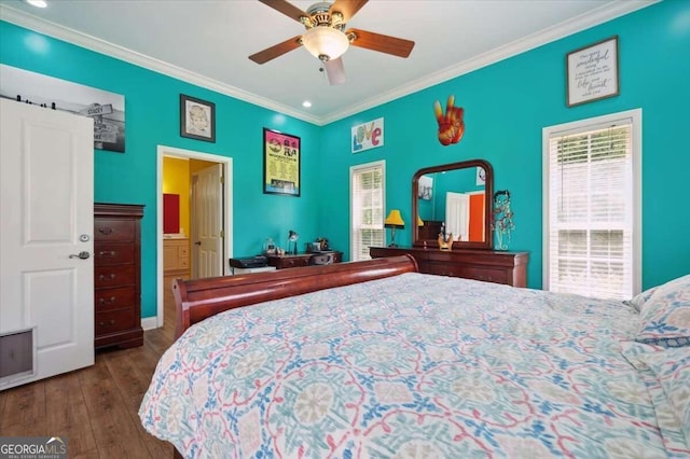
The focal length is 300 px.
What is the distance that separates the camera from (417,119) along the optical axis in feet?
13.2

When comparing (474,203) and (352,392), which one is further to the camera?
(474,203)

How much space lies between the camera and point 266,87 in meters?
4.14

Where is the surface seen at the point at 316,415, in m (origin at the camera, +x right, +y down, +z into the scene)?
(-0.07, 0.42, 0.68)

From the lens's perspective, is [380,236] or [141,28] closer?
[141,28]

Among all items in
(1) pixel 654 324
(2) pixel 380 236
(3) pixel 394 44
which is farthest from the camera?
(2) pixel 380 236

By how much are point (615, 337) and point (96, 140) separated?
4278mm

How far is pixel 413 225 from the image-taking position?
158 inches

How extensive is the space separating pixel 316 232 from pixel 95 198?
122 inches

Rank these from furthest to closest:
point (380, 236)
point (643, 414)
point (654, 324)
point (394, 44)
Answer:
1. point (380, 236)
2. point (394, 44)
3. point (654, 324)
4. point (643, 414)

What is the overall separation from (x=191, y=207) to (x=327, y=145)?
2.64 m

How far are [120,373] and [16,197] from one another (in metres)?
1.55

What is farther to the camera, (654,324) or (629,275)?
(629,275)

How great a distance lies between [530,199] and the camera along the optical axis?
3.09 metres

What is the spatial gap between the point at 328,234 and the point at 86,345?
135 inches

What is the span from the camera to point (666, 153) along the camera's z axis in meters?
2.39

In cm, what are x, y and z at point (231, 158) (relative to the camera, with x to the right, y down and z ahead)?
(-160, -99, 421)

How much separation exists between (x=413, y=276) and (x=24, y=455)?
2.36 metres

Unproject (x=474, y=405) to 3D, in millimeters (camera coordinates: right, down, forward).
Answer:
(277, 376, 639)

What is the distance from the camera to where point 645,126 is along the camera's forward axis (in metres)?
2.48

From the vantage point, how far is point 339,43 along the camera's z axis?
2.06m

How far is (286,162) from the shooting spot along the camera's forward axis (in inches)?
191

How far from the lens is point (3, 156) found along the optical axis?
2.18 meters
